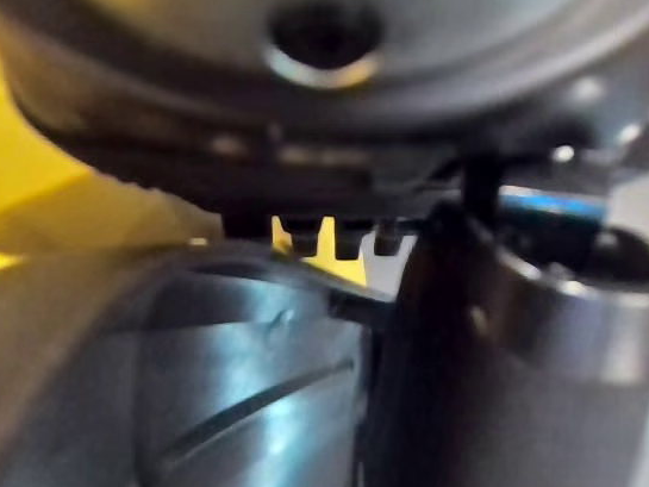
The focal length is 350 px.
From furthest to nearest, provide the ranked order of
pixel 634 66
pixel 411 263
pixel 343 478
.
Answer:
pixel 343 478
pixel 411 263
pixel 634 66

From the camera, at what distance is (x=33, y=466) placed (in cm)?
5.7

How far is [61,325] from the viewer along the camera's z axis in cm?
6.6

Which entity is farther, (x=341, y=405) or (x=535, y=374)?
(x=341, y=405)

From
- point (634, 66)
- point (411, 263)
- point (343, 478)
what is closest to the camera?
point (634, 66)

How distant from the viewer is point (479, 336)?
0.162 ft

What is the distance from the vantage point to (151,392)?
3.02 inches

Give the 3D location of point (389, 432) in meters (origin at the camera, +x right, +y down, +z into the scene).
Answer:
(0.013, 0.037, 0.066)

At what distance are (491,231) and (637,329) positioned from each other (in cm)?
2.1

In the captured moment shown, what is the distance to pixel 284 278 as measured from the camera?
0.094 m

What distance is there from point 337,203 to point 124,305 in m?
0.048

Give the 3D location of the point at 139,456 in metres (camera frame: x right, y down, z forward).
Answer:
(-0.041, 0.047, 0.075)

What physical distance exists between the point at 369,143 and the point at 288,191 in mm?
19

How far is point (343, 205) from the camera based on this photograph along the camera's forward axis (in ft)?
0.237

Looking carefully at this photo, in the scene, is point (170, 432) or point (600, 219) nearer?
point (600, 219)

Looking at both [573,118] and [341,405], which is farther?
[341,405]

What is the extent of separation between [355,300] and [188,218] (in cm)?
5.7

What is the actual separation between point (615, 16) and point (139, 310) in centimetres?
8.7

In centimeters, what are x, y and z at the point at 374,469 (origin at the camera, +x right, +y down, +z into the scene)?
(1.0, 4.7, 7.0)

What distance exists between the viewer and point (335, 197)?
0.221 feet

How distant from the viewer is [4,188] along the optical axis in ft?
0.347

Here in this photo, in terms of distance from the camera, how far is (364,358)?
0.367ft

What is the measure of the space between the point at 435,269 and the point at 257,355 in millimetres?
55
